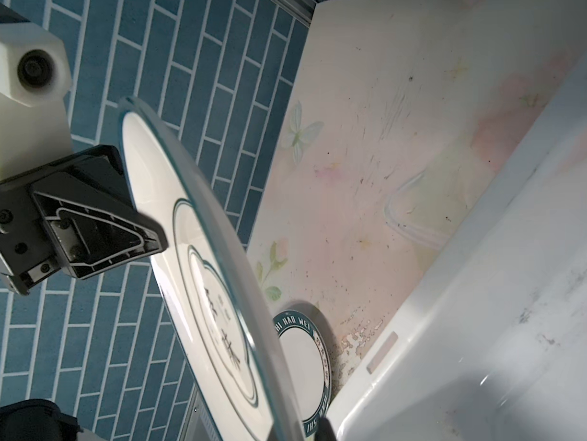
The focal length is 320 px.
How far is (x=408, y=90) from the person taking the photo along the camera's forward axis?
43.3cm

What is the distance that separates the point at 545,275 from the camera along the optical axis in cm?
25.8

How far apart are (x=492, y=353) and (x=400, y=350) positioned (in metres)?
0.13

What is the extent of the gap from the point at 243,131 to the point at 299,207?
0.21m

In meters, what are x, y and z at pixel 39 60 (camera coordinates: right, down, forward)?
(-0.126, -0.073, 0.169)

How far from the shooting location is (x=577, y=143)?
0.565 feet

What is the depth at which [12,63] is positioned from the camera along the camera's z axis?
6.14 inches

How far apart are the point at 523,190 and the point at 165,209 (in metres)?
0.19

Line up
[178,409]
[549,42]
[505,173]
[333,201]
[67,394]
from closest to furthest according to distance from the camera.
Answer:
[505,173] < [549,42] < [333,201] < [67,394] < [178,409]

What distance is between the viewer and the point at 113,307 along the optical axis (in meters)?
0.62

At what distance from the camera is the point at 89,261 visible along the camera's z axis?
0.649 ft

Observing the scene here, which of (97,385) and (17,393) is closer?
(17,393)

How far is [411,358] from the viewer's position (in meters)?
0.22

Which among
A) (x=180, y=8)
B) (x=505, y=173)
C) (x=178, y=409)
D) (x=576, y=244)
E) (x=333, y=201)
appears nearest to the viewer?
(x=505, y=173)

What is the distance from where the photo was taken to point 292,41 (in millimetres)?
678

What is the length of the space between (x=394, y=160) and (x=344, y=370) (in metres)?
0.28

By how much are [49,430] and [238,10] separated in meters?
0.64

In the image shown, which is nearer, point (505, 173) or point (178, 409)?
point (505, 173)

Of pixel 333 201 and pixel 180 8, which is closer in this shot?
pixel 333 201

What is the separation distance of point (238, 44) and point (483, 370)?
23.96 inches

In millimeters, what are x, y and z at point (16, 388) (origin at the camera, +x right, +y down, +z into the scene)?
(-494, 280, 558)

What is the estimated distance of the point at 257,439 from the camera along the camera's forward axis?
13.0 centimetres

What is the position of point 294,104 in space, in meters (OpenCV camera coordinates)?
(0.003, -0.202, 0.633)
